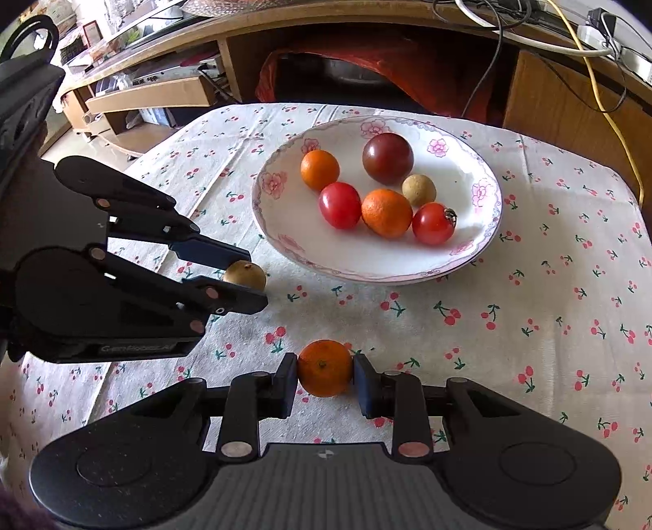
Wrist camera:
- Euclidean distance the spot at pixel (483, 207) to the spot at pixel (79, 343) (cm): 24
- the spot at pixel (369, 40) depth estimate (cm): 33
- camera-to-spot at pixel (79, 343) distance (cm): 8
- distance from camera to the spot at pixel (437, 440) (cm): 14
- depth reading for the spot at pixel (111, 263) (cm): 11
